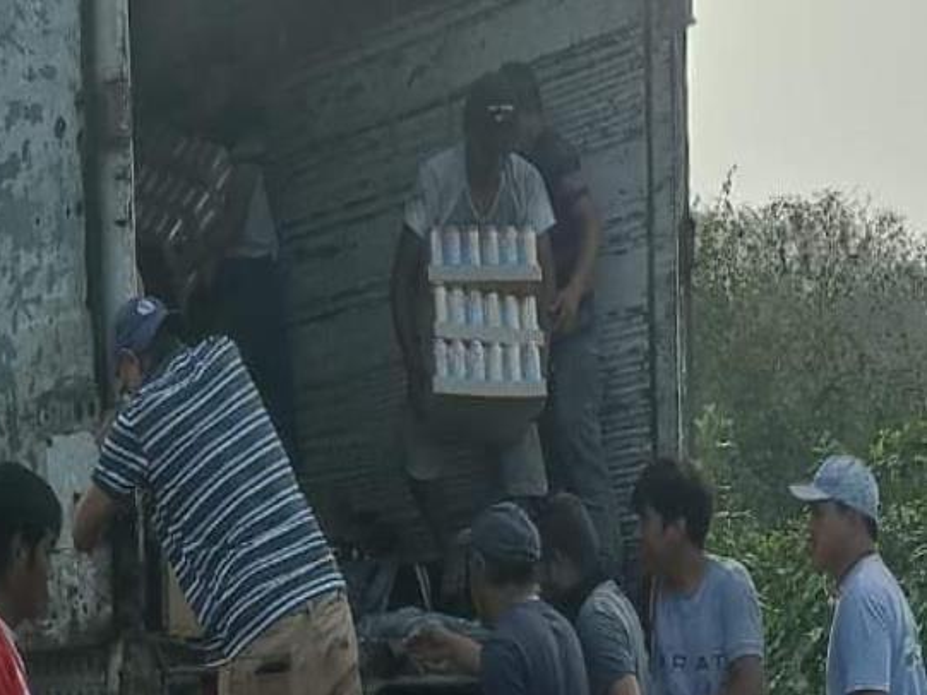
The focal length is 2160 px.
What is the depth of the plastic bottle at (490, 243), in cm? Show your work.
Edges: (491, 225), (492, 266)
Actual size ≈ 11.8 cm
Apparent size = sqrt((492 - 491)^2 + (266 - 225)^2) = 41 px
Distance from the camera = focal length * actual size / apparent size = 2160 * 11.8 / 41 = 621.7 cm
